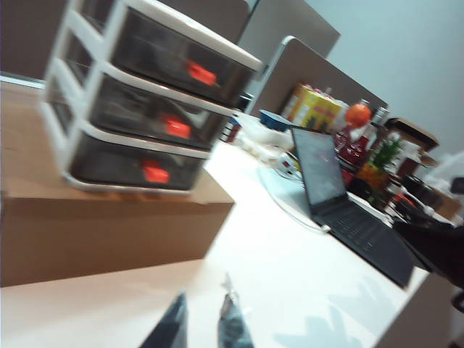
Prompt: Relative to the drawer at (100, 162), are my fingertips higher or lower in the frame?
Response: The fingertips are lower in the frame.

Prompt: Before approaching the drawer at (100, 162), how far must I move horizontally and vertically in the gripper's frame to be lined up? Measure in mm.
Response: Go 111 mm left and 49 mm down.

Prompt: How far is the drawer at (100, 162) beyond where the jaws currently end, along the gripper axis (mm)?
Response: Approximately 187 mm.

